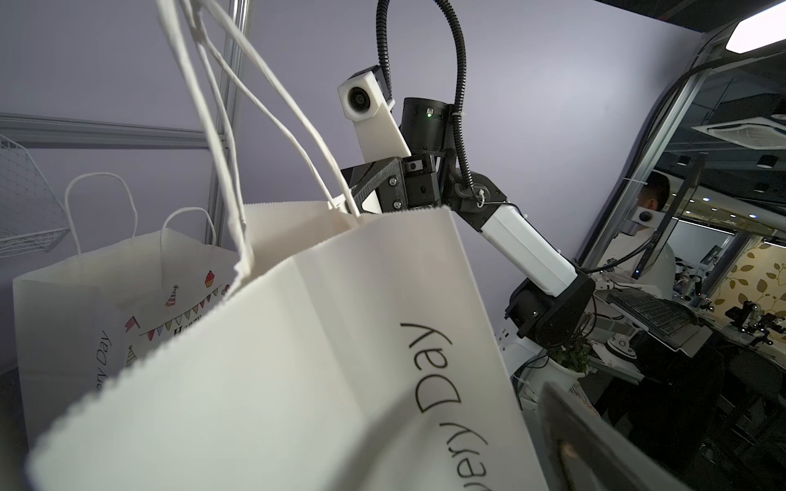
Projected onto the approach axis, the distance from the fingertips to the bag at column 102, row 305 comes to 19.9 cm.
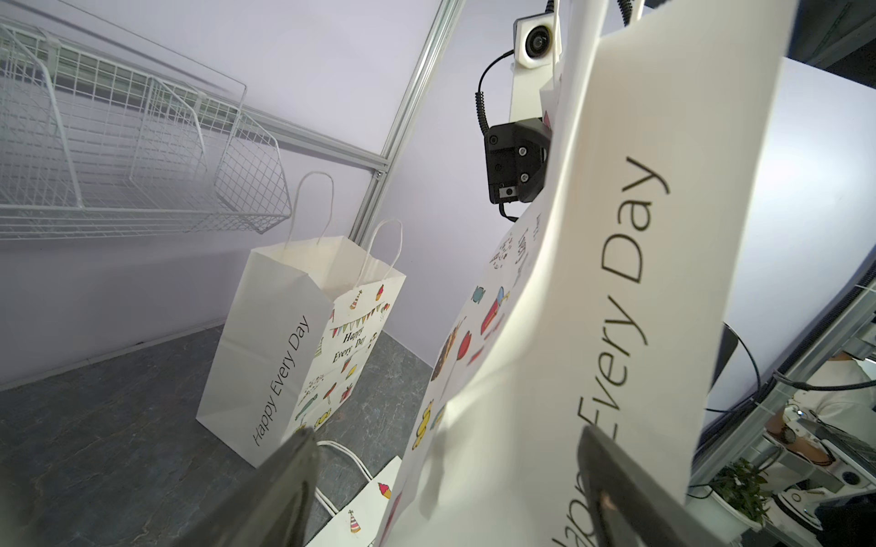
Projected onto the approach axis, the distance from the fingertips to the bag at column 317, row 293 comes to 26.4 cm.
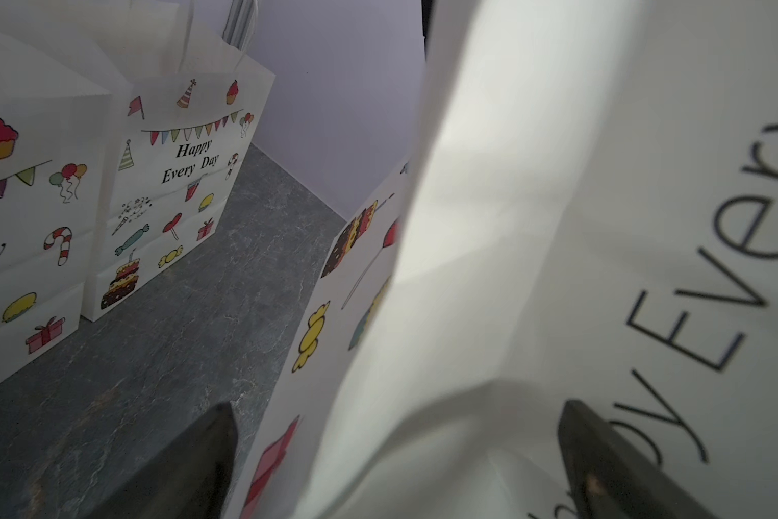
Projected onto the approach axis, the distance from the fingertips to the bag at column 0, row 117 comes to 13.8 cm.
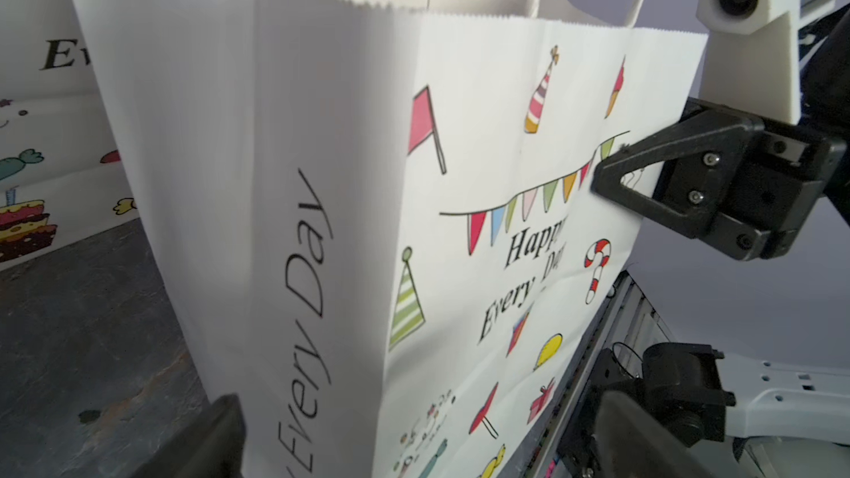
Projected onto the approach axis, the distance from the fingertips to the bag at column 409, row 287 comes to 1.8 cm.
